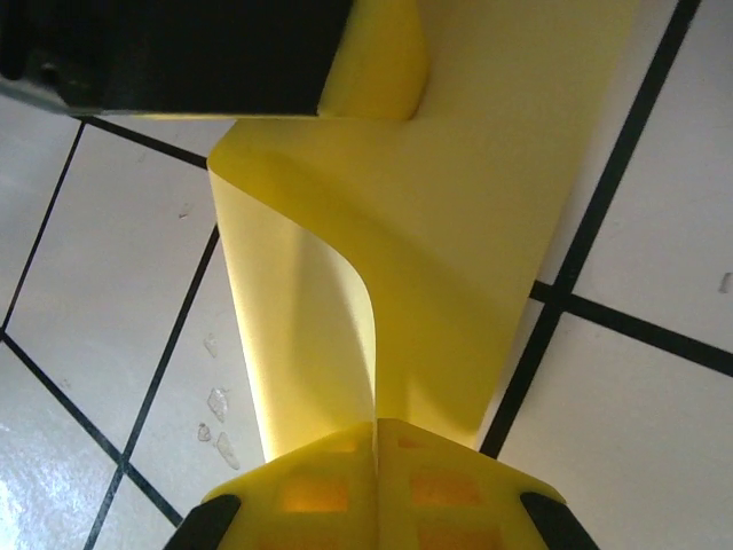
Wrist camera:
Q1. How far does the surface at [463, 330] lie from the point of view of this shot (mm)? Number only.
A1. 99

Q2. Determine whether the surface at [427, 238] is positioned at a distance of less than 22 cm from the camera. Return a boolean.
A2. true

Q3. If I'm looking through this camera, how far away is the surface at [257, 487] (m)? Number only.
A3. 0.066

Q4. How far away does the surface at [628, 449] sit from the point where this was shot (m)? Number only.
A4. 0.083

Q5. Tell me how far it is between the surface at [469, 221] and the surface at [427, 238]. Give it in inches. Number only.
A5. 0.4

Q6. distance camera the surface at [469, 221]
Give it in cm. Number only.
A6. 10.1

